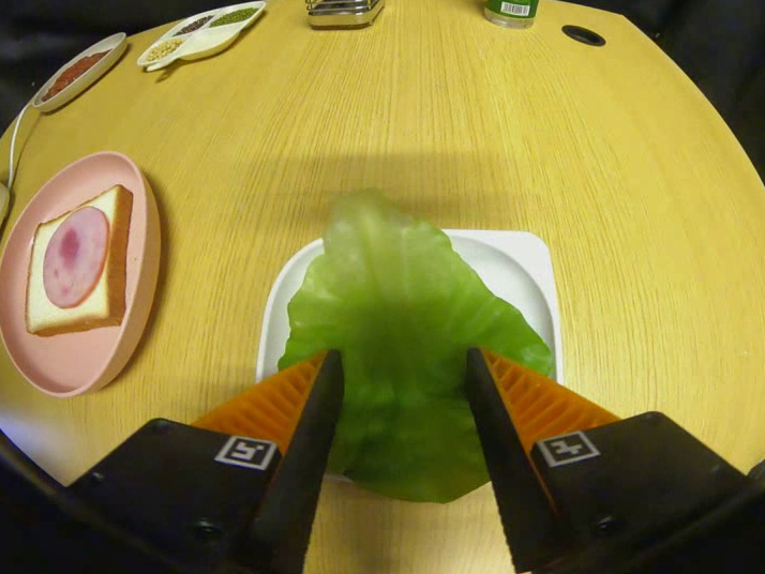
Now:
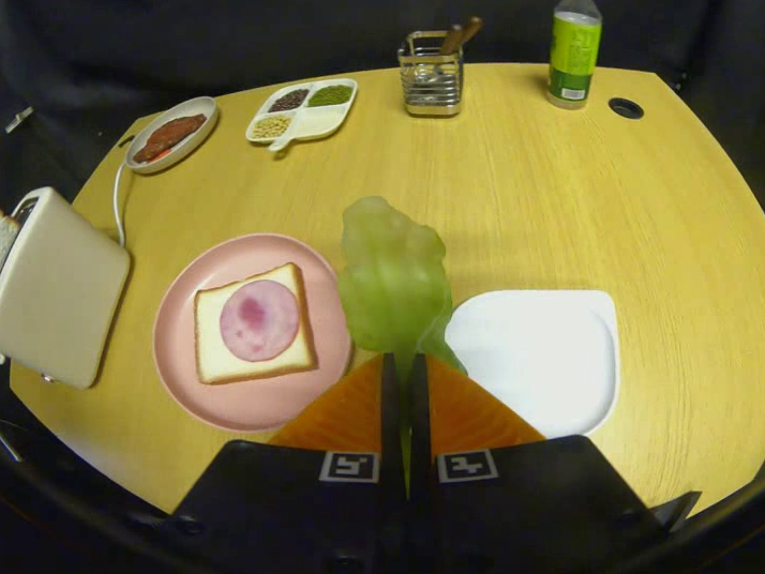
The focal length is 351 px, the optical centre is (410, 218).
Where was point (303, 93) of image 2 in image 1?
[209, 18]
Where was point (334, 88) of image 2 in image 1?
[242, 11]
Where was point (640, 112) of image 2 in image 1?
[601, 42]
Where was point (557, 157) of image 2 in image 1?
[484, 69]
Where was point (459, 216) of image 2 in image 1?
[332, 127]
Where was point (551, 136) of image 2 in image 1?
[480, 47]
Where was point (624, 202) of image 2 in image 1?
[572, 124]
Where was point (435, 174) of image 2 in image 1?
[319, 82]
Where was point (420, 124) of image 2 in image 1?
[321, 36]
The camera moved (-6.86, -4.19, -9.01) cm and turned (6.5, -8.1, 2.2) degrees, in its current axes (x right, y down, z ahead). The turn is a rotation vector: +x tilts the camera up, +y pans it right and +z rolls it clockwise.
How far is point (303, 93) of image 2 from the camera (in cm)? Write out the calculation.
In image 1: (209, 18)
Lens distortion: too large to triangulate
Depth by eye ≈ 52.9 cm
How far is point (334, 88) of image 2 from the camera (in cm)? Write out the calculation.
In image 1: (242, 11)
Lens distortion: too large to triangulate
Depth by eye ≈ 53.2 cm
